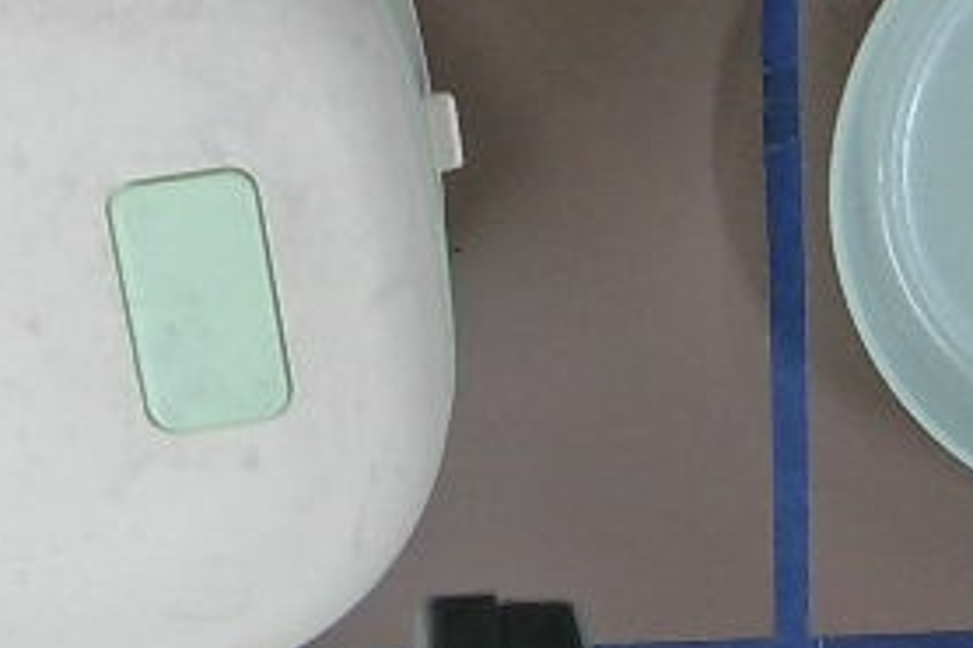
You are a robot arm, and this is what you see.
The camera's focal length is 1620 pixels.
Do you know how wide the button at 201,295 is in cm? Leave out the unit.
2.7

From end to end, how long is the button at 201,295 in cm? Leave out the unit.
4.5

